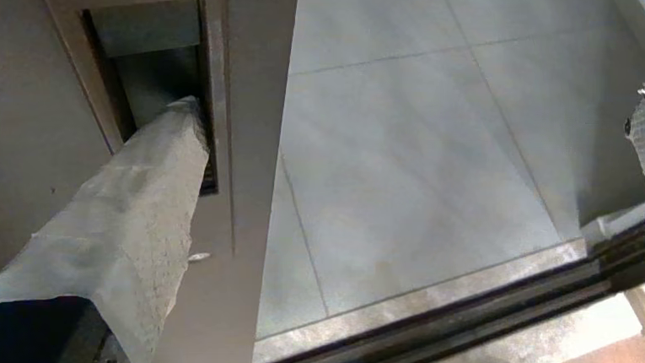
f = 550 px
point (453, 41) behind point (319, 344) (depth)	12.4 inches
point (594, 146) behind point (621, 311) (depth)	9.7 inches
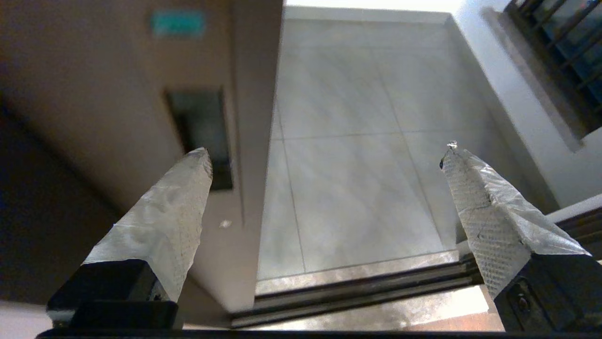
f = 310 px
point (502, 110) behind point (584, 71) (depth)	10.5 inches
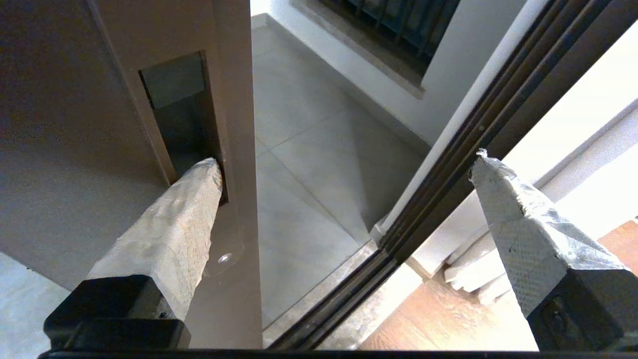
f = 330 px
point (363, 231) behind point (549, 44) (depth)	29.8 inches
